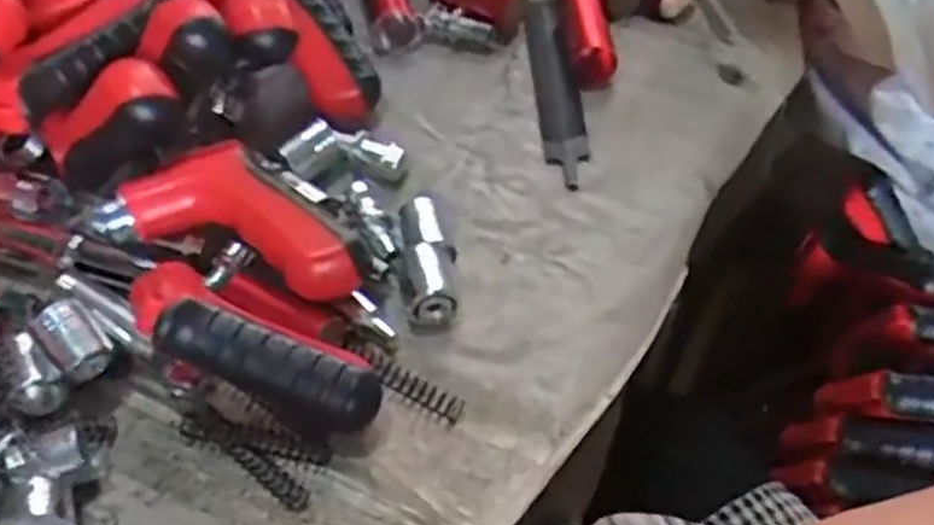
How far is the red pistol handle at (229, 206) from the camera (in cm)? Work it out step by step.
Opposite edges: (106, 204), (360, 285)
Physical size: about 13.7 cm
Size in the image = sqrt((360 - 106)^2 + (285 - 204)^2) = 267 px
Focal length: about 920 px
Distance from the camera = focal length * physical size / size in the image = 920 * 13.7 / 267 = 47.2 cm
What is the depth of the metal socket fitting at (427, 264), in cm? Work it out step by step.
Opposite edges: (423, 194), (428, 333)
Physical size: about 7.4 cm
Size in the image = sqrt((428 - 423)^2 + (333 - 194)^2) = 139 px
Distance from the camera = focal length * physical size / size in the image = 920 * 7.4 / 139 = 49.0 cm
